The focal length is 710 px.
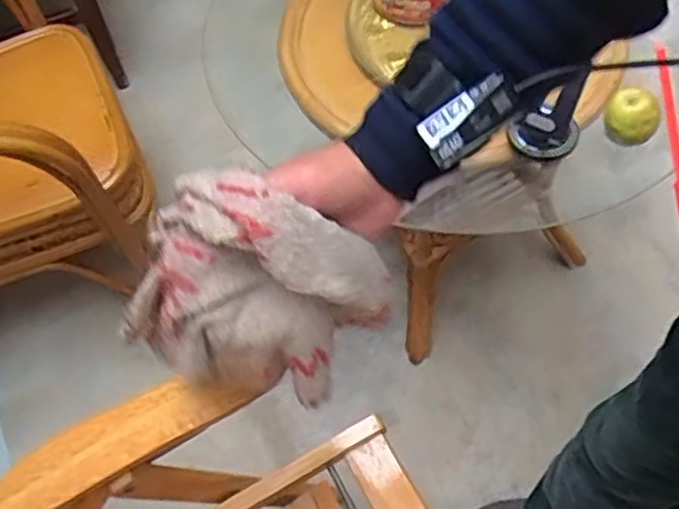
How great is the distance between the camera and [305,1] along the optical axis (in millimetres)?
1126

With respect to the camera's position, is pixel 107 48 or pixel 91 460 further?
pixel 107 48

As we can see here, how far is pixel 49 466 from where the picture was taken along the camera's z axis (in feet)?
2.504

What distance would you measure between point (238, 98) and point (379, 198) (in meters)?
1.576

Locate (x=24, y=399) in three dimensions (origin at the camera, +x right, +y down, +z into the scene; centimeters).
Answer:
(-61.0, 28.2, 137.7)

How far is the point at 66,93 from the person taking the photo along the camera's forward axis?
144.5 centimetres

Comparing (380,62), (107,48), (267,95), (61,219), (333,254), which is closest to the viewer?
(333,254)

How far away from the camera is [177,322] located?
0.547 metres

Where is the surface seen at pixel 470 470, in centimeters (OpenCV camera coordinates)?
(23.8, 39.2, 129.4)

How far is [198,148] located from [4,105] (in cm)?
46.4

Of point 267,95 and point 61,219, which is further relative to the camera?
point 267,95

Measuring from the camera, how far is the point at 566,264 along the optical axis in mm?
1480

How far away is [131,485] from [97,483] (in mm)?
36

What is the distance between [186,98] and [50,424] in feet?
3.194

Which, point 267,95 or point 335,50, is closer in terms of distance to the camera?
point 335,50

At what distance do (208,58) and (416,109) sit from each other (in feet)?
5.212

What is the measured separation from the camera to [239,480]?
0.936 m

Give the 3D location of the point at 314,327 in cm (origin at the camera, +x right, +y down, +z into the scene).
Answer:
(-2.0, 5.8, 56.0)

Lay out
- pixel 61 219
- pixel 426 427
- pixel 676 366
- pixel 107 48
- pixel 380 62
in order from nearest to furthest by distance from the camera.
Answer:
pixel 676 366, pixel 380 62, pixel 61 219, pixel 426 427, pixel 107 48

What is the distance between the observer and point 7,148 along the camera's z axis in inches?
37.77

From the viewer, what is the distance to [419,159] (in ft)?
1.746

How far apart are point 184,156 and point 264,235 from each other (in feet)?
4.230

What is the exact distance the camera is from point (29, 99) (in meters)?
1.425
